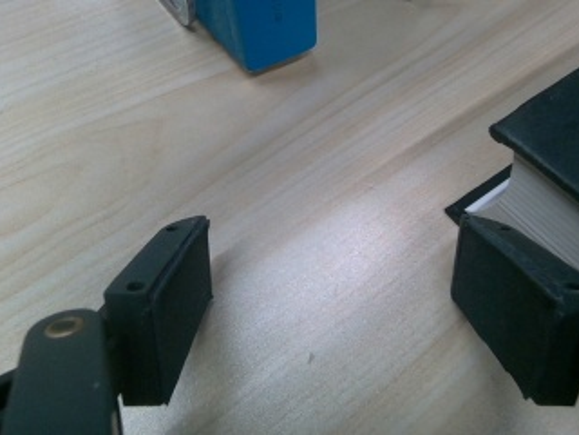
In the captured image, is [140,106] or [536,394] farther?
[140,106]

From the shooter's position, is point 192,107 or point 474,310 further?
point 192,107

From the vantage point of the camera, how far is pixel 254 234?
11.8 cm

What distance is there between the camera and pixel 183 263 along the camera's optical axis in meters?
0.077

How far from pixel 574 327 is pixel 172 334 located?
68 mm

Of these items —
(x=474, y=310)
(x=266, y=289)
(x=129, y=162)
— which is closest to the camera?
(x=474, y=310)

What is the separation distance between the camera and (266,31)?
133mm

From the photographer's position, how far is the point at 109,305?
0.063 meters

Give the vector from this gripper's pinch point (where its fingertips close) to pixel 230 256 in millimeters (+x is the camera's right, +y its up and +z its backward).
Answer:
(-28, -4, -1)

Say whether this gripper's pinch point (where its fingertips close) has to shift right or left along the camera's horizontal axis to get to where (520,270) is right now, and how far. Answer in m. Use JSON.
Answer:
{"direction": "right", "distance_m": 0.030}

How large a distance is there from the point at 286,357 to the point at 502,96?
0.120 meters

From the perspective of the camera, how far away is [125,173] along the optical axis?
0.422 ft

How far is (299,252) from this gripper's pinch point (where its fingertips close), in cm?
0.8

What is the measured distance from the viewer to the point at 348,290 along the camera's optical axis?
110mm

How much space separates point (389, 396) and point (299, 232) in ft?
0.164

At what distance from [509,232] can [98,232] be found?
0.361 ft

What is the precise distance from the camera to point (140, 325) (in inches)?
2.51

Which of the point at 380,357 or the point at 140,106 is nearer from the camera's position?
the point at 380,357

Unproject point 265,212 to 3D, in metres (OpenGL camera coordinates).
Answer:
(-0.007, 0.001, -0.121)

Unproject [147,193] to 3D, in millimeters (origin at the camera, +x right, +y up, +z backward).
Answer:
(-45, 8, -125)

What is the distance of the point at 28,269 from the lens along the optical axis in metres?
0.113

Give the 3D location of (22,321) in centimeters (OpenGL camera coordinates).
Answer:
(-7.2, -2.8, -10.6)

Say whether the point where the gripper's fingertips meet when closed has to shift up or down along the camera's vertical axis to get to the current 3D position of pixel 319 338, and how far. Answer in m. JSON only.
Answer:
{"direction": "down", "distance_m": 0.024}

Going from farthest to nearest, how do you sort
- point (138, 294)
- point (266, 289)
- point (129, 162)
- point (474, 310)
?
point (129, 162) → point (266, 289) → point (474, 310) → point (138, 294)

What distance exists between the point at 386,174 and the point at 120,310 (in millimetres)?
92

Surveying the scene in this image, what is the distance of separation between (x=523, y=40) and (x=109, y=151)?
16.5cm

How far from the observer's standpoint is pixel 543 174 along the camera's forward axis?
0.271 ft
